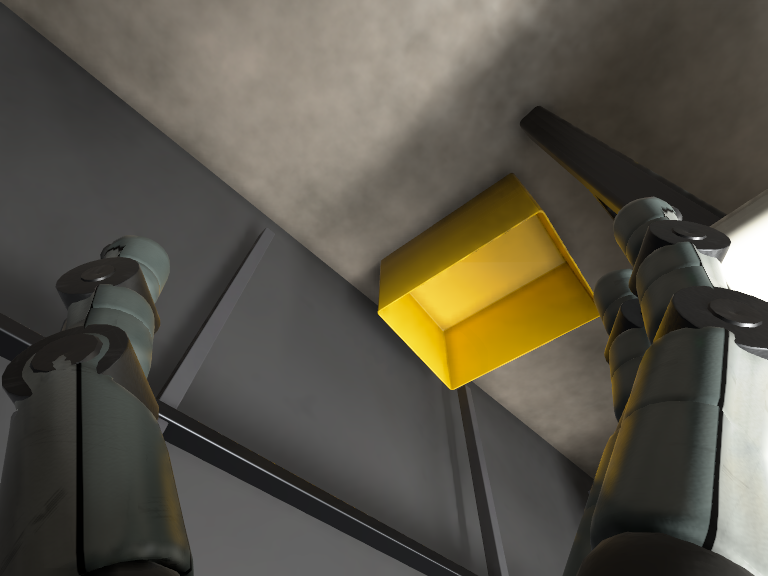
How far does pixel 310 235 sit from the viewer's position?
1.148 meters

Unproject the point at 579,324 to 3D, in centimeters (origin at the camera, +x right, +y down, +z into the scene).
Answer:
(45.8, 8.6, 98.4)

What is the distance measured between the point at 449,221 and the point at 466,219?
0.209 feet

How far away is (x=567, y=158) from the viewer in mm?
705

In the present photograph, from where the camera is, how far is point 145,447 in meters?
0.065

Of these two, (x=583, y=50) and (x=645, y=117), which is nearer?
(x=583, y=50)

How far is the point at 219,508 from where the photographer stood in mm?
558

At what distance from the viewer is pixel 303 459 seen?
0.708 metres

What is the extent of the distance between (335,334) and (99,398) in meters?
0.947

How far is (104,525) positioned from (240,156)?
1.096 m

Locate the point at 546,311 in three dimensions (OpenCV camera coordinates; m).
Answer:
(0.419, 0.061, 1.083)

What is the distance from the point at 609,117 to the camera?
970 millimetres

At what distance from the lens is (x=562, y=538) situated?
1.199 metres

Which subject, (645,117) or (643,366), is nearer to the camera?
(643,366)

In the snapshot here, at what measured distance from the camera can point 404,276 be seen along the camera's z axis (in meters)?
1.011

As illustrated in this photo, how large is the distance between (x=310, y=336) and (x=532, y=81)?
0.752m

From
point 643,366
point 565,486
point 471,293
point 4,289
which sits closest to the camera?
point 643,366

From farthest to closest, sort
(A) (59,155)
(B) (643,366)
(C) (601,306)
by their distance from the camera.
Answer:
(A) (59,155)
(C) (601,306)
(B) (643,366)

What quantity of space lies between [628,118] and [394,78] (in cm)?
54.8

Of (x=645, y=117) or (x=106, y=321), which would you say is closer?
(x=106, y=321)

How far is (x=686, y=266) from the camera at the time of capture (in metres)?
0.084

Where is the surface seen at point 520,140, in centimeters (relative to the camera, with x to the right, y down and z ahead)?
(32.6, -35.2, 100.2)

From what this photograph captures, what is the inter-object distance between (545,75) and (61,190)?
0.968 meters
